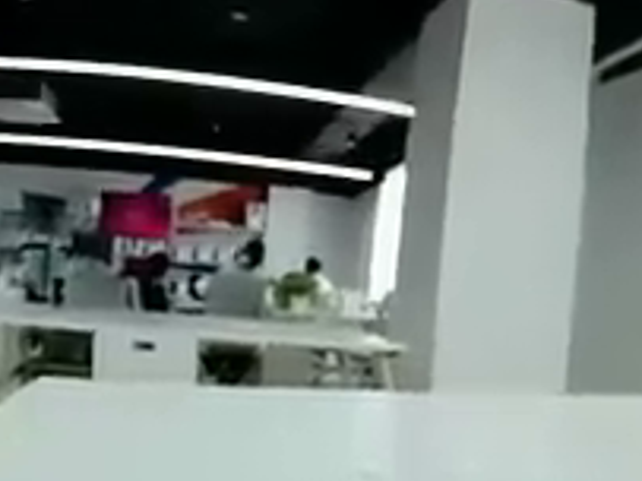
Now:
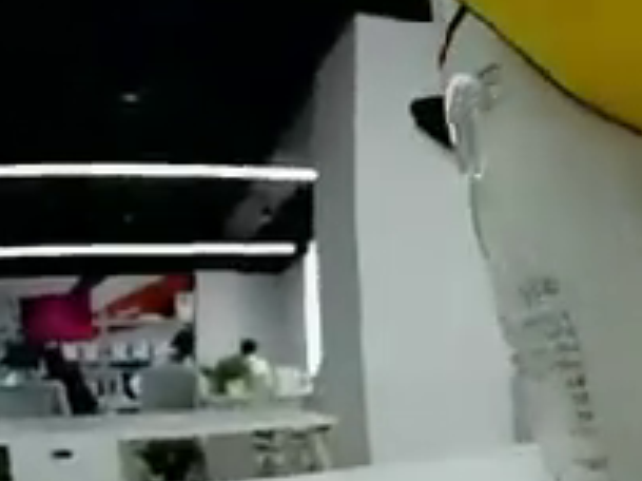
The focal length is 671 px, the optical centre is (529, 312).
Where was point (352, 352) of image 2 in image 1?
[428, 286]
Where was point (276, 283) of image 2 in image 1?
[349, 206]
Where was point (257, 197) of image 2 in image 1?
[344, 123]
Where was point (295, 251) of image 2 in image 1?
[372, 178]
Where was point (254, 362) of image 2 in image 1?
[319, 280]
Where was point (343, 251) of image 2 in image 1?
[432, 189]
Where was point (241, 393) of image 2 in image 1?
[305, 309]
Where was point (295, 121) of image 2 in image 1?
[393, 58]
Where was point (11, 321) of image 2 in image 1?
[83, 211]
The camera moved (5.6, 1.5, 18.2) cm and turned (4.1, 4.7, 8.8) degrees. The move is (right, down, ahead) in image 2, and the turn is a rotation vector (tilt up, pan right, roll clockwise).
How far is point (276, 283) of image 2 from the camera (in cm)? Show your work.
Match in image 1: (349, 206)
Lens distortion: too large to triangulate
Depth by eye ~ 491.4 cm
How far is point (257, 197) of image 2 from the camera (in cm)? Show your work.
Match in image 1: (344, 123)
Lens distortion: too large to triangulate
Depth by eye ~ 488.8 cm
